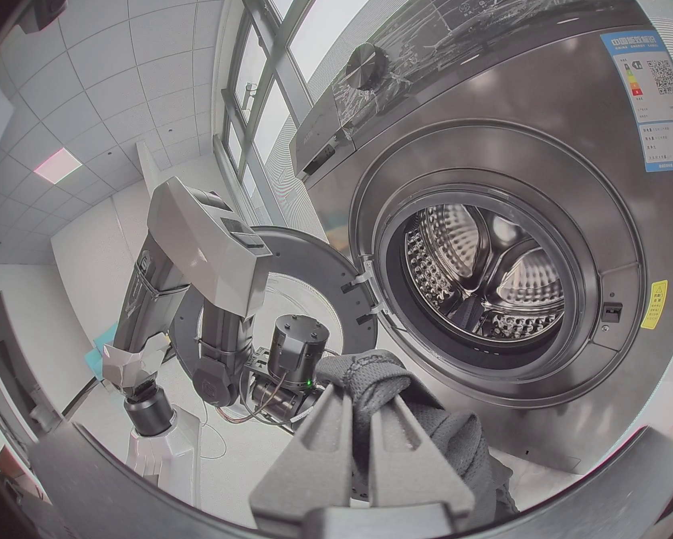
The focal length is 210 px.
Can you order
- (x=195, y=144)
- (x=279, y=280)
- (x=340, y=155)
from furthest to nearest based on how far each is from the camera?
(x=195, y=144) → (x=279, y=280) → (x=340, y=155)

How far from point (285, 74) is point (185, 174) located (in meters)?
3.376

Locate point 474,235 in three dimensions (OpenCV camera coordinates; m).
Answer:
(0.355, -0.086, 0.464)

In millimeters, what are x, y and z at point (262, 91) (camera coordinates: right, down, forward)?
(-743, -1678, 1551)

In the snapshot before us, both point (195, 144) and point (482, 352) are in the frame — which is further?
point (195, 144)

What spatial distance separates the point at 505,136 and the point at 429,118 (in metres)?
0.080

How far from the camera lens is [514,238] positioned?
0.377 metres

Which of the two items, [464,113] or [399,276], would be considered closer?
[464,113]

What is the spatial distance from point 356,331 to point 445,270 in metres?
0.345

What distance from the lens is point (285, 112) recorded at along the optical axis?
1.486 meters

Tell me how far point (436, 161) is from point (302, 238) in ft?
0.860

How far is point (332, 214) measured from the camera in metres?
0.415

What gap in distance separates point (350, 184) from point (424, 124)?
0.161 metres

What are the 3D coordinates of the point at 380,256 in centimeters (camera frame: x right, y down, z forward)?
(7.9, -2.3, 36.7)

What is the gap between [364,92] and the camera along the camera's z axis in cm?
20.5

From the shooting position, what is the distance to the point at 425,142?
0.642ft

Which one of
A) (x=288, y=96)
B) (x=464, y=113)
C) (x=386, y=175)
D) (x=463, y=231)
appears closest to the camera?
(x=464, y=113)

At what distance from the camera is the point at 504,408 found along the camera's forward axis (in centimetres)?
26.0

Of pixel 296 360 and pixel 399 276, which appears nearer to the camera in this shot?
pixel 296 360

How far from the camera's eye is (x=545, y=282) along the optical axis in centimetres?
36.3

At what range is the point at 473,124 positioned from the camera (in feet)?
0.470

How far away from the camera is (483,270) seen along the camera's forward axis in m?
0.490

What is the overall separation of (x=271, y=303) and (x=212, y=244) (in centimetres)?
21.1
